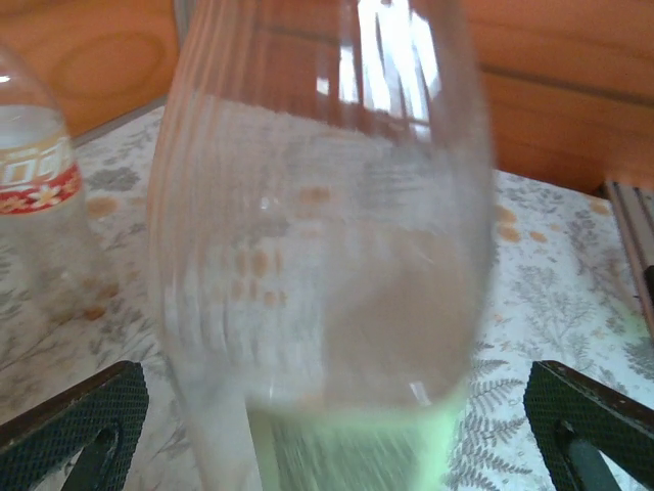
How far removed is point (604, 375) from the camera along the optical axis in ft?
1.116

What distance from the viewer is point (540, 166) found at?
63.3 centimetres

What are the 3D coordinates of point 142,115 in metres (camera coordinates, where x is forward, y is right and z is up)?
(0.628, -0.294, 0.205)

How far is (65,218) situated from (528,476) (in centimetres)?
36.2

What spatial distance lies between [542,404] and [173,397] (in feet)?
0.878

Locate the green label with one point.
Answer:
[353,450]

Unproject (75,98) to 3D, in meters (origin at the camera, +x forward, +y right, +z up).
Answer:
(0.565, -0.362, 0.209)

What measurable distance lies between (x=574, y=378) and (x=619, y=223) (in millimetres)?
562

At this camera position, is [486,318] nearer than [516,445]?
No

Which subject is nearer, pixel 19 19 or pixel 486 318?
pixel 486 318

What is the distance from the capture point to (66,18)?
1.705ft

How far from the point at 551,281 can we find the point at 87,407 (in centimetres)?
45.2

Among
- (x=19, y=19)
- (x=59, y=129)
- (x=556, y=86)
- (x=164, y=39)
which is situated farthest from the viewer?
(x=164, y=39)

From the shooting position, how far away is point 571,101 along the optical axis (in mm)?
567

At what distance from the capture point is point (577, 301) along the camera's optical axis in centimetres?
40.6

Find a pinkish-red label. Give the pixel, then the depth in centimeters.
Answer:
(36,188), 24.0 centimeters

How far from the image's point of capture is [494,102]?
60.3 centimetres

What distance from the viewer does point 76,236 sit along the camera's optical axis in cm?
28.9

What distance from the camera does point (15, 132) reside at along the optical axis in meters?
0.221
